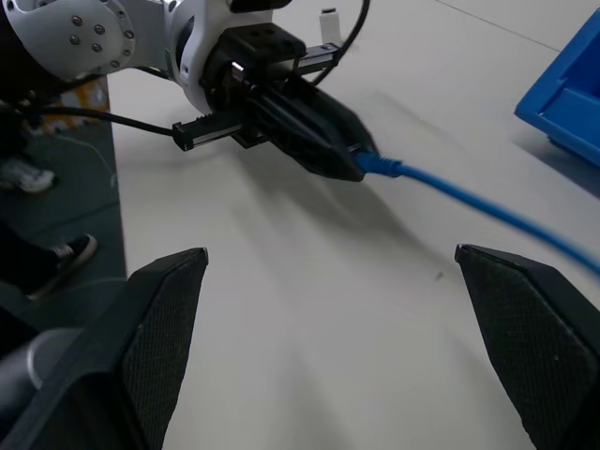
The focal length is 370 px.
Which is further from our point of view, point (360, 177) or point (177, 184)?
point (177, 184)

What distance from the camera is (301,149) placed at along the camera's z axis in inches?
7.30

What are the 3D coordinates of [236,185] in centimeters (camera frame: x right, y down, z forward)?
(-4.5, -3.2, 27.4)

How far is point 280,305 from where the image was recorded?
0.673ft

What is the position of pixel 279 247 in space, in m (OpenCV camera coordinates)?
(-0.011, 0.012, 0.231)

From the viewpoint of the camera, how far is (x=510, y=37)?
1.126ft

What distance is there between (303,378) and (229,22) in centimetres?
18.1

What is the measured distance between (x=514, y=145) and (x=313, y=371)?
0.657 ft

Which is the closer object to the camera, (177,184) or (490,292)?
(490,292)

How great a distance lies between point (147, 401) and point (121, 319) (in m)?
0.015

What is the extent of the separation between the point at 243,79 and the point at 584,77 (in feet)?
0.646

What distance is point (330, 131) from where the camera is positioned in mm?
176

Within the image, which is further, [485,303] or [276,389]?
[276,389]

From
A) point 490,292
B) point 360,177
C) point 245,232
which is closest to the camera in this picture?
point 490,292

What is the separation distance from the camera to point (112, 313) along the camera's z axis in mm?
66

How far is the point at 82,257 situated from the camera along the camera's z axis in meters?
1.131

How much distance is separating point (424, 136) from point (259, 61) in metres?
0.149

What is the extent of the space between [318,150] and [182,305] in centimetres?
11.5

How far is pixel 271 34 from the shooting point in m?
0.194

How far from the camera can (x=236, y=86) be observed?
0.624ft

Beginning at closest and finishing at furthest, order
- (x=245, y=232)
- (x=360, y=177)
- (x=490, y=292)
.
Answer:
1. (x=490, y=292)
2. (x=360, y=177)
3. (x=245, y=232)

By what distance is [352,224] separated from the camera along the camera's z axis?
9.14 inches

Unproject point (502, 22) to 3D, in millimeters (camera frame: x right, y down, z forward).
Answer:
(202, -204, 361)
